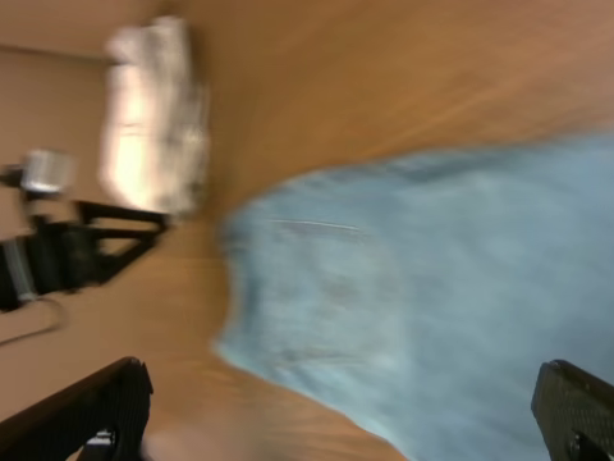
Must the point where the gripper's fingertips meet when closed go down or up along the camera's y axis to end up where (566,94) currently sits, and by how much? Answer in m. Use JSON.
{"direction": "up", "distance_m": 0.113}

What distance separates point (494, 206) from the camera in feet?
0.87

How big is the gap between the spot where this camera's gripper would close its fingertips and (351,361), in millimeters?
297

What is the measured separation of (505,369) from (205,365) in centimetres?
49.2

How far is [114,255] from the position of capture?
0.37m

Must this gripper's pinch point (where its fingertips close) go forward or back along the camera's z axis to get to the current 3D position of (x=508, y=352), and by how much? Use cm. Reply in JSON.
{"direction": "forward", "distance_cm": 16.8}

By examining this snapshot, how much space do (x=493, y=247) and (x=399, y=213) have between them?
0.273 feet

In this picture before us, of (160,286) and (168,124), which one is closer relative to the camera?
(168,124)

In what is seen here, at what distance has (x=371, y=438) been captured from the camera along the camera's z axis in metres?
0.37

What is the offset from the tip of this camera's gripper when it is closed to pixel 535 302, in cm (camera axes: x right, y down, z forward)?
(13.5, 1.1, 15.2)

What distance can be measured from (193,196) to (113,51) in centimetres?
38.7

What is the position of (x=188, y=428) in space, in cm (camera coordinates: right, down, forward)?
(-19.8, 33.5, 71.9)

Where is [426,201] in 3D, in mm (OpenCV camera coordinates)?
(90, -22, 306)

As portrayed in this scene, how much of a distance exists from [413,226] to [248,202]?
249 millimetres

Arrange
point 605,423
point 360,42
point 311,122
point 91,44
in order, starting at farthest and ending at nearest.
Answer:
point 91,44 > point 311,122 > point 360,42 > point 605,423

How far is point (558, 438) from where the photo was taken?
8.2cm

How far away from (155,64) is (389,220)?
1.508ft

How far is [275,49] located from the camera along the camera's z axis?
44.9cm

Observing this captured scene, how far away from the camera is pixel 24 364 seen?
0.82 m

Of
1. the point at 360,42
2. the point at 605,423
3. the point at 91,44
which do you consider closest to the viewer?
the point at 605,423

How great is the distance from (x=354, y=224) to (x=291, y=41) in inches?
8.16

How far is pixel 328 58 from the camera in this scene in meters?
0.38

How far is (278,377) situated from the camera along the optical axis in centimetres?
43.3

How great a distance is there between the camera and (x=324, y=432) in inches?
16.67

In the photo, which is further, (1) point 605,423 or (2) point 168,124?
(2) point 168,124

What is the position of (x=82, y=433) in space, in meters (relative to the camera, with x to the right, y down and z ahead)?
(-0.039, 0.035, 0.075)

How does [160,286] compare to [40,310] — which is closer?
[160,286]
